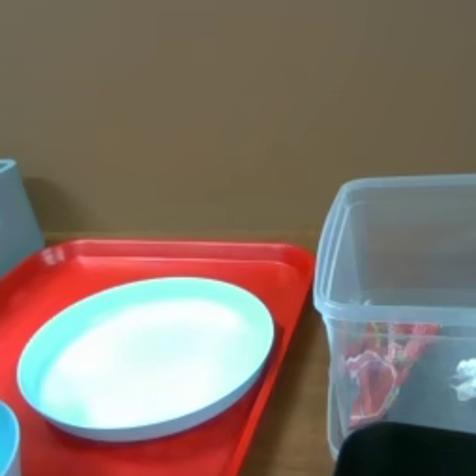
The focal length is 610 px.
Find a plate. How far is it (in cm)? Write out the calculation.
Pixel: (145, 358)
Opposite edges: (22, 391), (273, 328)
Span in pixels = √((273 - 22)² + (391 - 328)²) = 259 px
Physical span ≈ 18.3 cm
Distance = focal length · physical span / span in pixels = 610 · 18.3 / 259 = 43.1 cm
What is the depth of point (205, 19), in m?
0.553
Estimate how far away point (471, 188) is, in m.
0.409
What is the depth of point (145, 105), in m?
0.608
